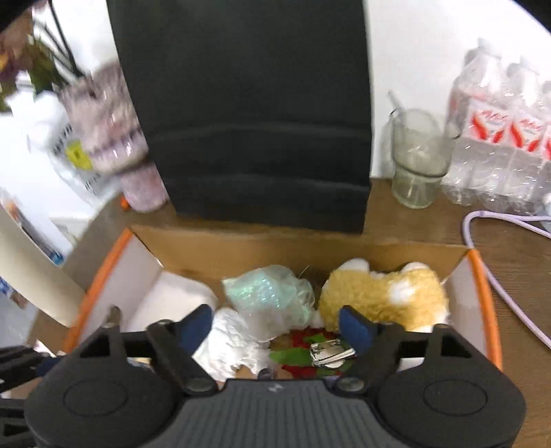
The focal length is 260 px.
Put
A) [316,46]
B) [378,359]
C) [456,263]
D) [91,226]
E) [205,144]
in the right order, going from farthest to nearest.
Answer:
[91,226], [205,144], [456,263], [316,46], [378,359]

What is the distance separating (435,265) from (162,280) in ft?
0.813

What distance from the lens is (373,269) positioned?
0.653ft

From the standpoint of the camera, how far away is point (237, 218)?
1.067ft

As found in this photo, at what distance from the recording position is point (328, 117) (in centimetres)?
19.1

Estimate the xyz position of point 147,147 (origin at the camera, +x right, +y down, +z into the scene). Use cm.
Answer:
(-17.4, -13.7, 29.5)

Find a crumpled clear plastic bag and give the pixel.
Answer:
(272, 296)

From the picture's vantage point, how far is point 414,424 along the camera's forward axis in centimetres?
3.8

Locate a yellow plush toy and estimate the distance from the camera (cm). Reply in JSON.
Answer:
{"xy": [382, 296], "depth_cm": 17.2}

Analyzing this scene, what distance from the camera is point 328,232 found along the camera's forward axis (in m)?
0.298

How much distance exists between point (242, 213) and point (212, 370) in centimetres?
19.4

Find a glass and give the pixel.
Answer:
(417, 159)

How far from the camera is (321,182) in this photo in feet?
0.824

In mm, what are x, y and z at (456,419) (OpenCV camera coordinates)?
(39, 37, 36)

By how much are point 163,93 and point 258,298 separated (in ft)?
0.732

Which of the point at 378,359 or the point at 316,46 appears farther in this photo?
the point at 316,46

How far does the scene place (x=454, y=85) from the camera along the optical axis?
203mm

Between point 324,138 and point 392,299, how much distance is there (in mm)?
146

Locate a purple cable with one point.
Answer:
(485, 214)

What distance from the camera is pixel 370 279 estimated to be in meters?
0.183

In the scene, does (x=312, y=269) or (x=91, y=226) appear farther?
(x=91, y=226)
